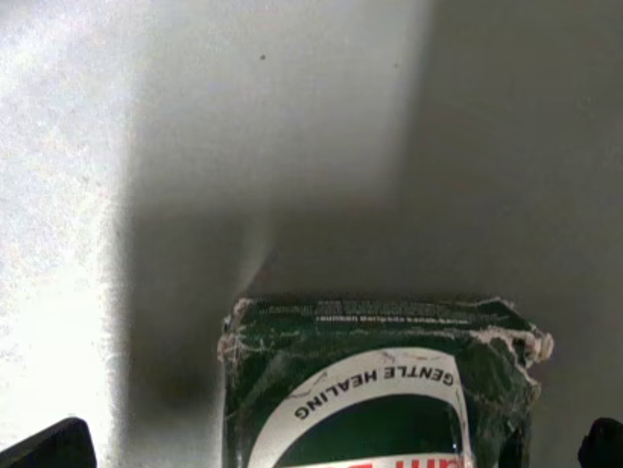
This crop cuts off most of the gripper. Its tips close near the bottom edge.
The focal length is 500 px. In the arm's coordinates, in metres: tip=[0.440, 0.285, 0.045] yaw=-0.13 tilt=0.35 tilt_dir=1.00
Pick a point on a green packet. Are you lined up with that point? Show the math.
Green packet: at (382, 392)
Spot straight below the gripper: (328, 449)
Error right in the image ≈ 0.008 m
Error up in the image ≈ 0.014 m
Image right, in the arm's axes = (cos(yaw), sin(yaw)) = (cos(-0.13), sin(-0.13)) = (0.992, -0.130)
Image up, in the arm's axes = (-sin(yaw), cos(yaw)) = (0.130, 0.992)
Move = error right × image right + error up × image up = 0.008 × (0.992, -0.130) + 0.014 × (0.130, 0.992) = (0.010, 0.013) m
Goal = tip + move = (0.440, 0.285) + (0.010, 0.013) = (0.450, 0.298) m
Length of the move = √(0.010² + 0.013²) = 0.016 m
Lined up (within 0.02 m)? 0.016 < 0.02, so yes
